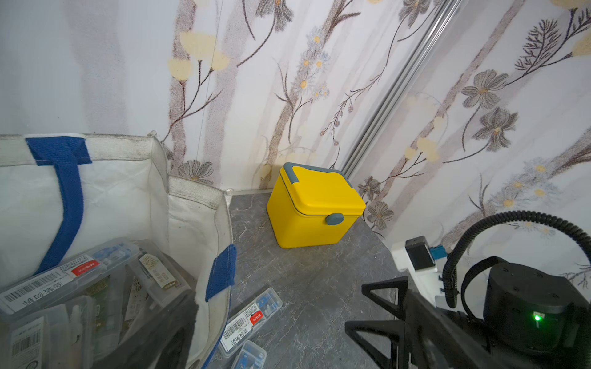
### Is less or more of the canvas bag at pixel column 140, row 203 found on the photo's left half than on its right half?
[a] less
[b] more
[b]

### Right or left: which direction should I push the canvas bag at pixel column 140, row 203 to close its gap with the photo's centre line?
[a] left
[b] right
[b]

